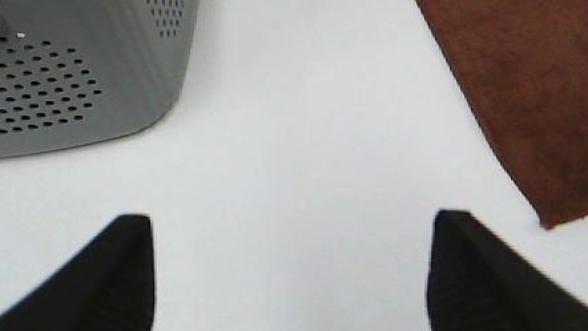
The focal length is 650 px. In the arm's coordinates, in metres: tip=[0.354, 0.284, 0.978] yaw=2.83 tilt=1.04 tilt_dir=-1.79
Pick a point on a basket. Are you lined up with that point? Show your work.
Basket: pixel (40, 21)
Spot straight below the gripper: below the image
Error right in the image ≈ -0.152 m
Error up in the image ≈ 0.202 m
Image right, in the arm's axes = (cos(yaw), sin(yaw)) = (cos(2.83), sin(2.83)) = (-0.952, 0.307)
Image up, in the arm's axes = (-sin(yaw), cos(yaw)) = (-0.307, -0.952)
Move = error right · image right + error up · image up = -0.152 · (-0.952, 0.307) + 0.202 · (-0.307, -0.952) = (0.083, -0.239) m
Target = tip + move = (0.354, 0.284) + (0.083, -0.239) = (0.437, 0.045) m
Distance to move = √(0.083² + (-0.239)²) = 0.253 m
Lined up (within 0.02 m)? 0.253 ≥ 0.02, so no
